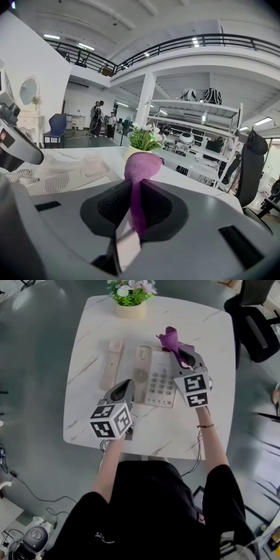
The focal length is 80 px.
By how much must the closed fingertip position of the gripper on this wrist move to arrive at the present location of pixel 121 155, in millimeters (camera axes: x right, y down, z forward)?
(-87, 28, 320)

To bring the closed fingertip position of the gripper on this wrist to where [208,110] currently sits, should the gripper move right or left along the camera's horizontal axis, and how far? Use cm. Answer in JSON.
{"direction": "right", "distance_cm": 139.0}

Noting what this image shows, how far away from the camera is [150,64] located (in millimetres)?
1762

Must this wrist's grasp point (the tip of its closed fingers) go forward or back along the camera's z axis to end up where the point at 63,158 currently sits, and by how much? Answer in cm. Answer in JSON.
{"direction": "forward", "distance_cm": 13.4}

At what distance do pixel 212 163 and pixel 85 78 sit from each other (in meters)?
5.15

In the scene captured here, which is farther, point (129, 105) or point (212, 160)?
point (129, 105)

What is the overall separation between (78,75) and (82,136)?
260.9cm

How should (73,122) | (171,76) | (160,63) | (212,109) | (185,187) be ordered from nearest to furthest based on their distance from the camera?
1. (185,187)
2. (212,109)
3. (160,63)
4. (171,76)
5. (73,122)

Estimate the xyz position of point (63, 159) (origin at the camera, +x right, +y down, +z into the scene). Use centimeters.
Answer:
(-29.0, 7.5, 23.8)

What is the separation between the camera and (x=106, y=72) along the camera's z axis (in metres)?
3.21

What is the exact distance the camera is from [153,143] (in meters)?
0.31

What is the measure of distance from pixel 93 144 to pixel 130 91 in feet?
10.99

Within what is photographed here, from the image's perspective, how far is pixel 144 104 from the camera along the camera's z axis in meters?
1.98

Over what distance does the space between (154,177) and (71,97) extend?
5098mm

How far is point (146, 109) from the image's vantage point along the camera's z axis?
2.04 metres

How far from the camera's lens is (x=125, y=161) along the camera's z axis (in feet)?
1.20

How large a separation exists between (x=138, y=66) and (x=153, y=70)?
605 mm

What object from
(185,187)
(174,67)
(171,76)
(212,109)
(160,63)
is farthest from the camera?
(171,76)

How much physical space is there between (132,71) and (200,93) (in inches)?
97.49

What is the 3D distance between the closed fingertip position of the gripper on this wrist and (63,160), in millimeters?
301

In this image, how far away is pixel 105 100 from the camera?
14.946ft

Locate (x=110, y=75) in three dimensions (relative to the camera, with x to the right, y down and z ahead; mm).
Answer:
(-1489, -3283, 3377)

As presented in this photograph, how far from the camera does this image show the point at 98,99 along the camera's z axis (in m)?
4.22

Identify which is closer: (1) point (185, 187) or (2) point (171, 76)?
(1) point (185, 187)

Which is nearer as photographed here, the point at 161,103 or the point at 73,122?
the point at 161,103

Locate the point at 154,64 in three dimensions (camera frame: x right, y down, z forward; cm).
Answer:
(39.3, -196.6, 169.4)

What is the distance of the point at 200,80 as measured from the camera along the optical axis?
1764mm
